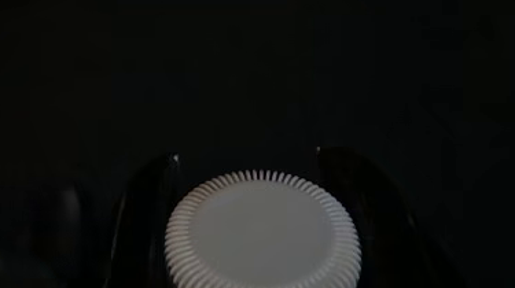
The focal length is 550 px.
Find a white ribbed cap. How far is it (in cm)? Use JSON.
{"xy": [261, 244], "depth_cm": 7.5}
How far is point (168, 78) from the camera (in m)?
0.618
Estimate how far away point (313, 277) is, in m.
0.072
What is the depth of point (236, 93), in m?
0.618
